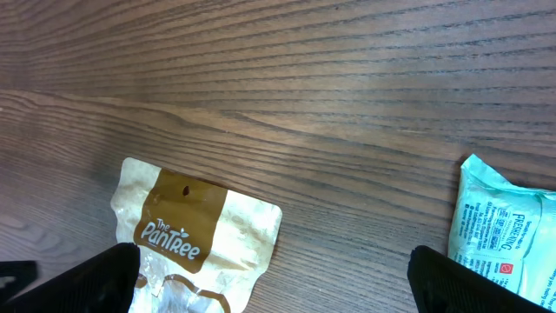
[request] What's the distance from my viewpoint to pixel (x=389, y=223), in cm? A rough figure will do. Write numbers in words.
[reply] Seventeen centimetres
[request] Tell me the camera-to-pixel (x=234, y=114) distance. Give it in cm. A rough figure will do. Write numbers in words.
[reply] Twenty centimetres
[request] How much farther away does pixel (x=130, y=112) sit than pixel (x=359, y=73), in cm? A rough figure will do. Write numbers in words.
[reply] Eight centimetres
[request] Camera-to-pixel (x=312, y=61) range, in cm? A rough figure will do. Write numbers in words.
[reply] Seventeen centimetres
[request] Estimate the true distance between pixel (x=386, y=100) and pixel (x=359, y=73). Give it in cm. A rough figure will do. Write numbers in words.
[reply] Two centimetres
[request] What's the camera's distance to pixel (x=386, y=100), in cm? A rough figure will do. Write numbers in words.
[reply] Sixteen centimetres
